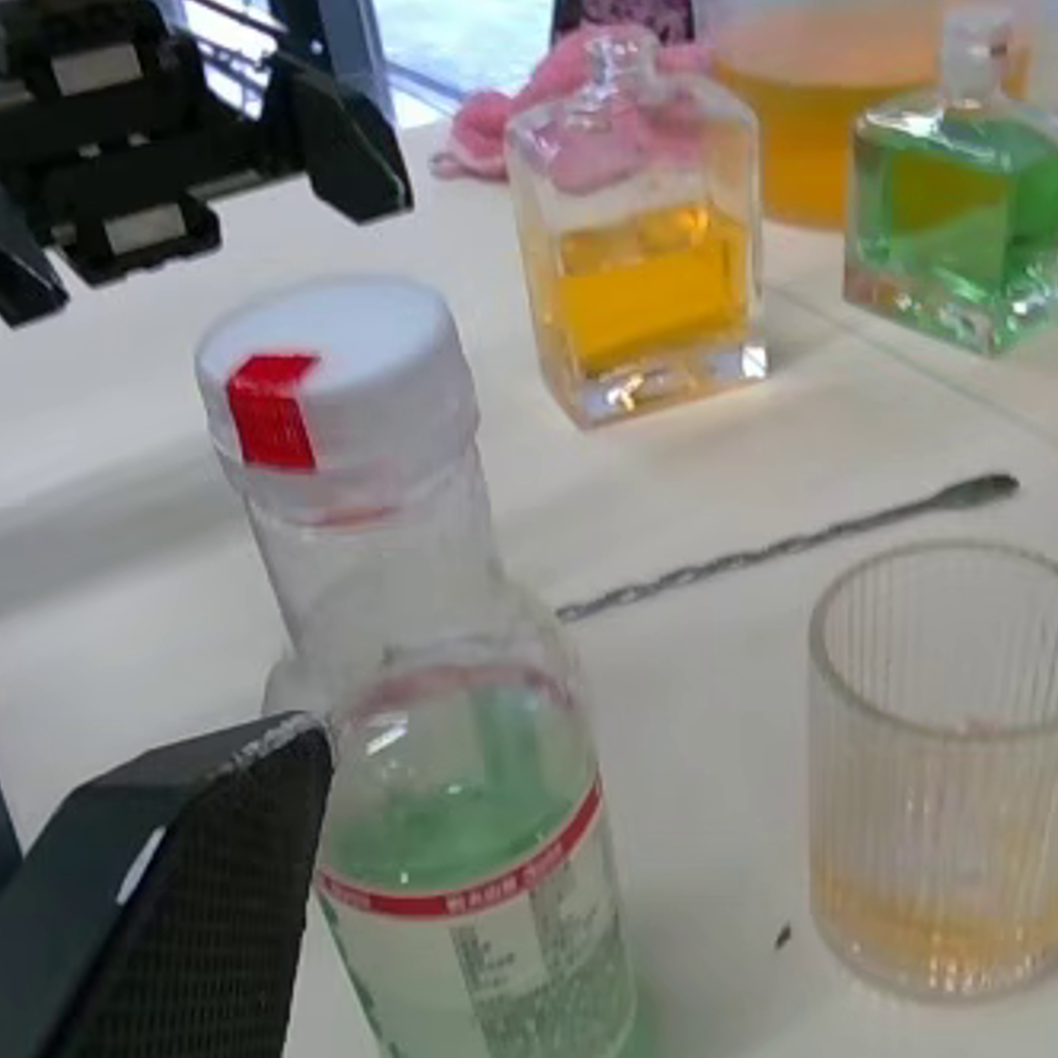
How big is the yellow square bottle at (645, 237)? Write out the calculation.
Physical size: about 14.7 cm
Edge pixels: (614, 26), (671, 405)
Size in pixels = sqrt((671 - 614)^2 + (405 - 26)^2) = 383 px
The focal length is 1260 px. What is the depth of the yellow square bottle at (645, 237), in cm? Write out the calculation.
Depth = focal length * physical size / size in pixels = 1260 * 14.7 / 383 = 48.4 cm
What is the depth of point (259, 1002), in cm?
8.4
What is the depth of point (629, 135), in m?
0.474
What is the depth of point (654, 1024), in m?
0.311
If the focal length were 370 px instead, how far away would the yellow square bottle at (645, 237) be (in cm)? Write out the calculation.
Depth = focal length * physical size / size in pixels = 370 * 14.7 / 383 = 14.2 cm
